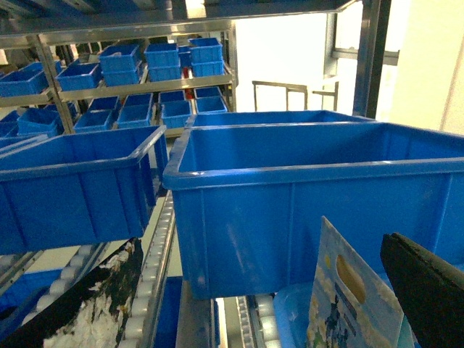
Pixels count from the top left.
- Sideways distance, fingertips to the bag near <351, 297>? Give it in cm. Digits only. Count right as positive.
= +7
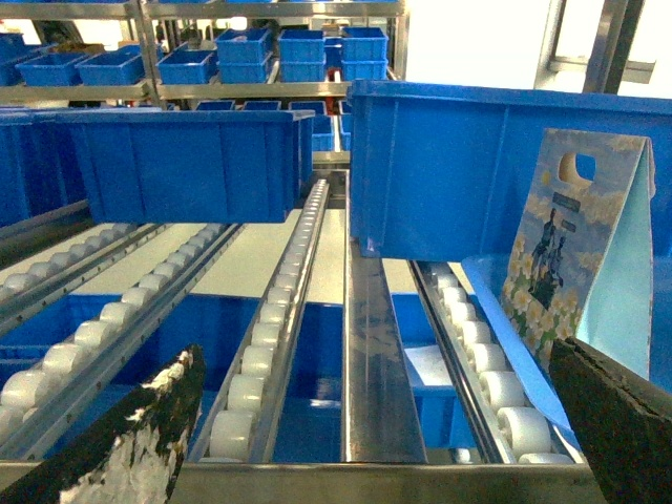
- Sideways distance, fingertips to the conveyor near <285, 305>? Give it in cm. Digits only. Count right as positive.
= -7
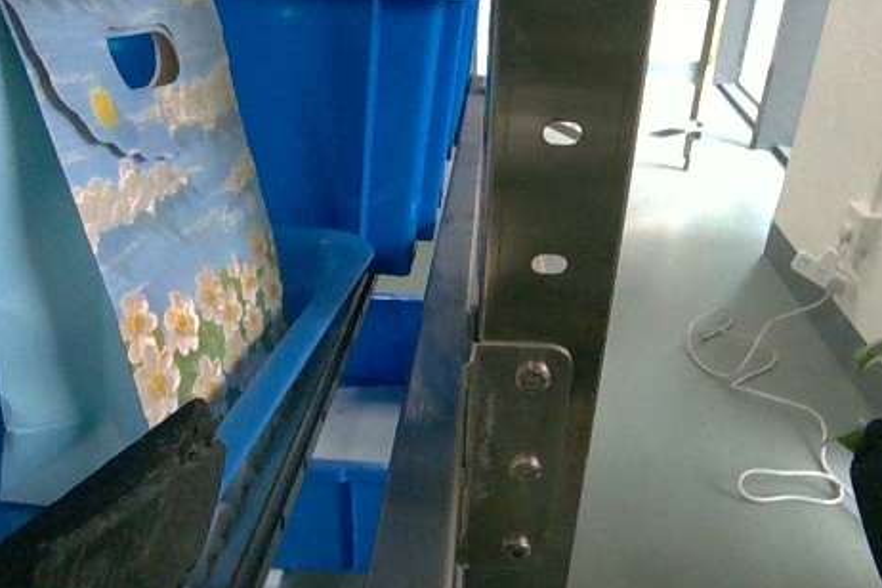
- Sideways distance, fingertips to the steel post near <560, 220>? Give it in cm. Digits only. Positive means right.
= +2
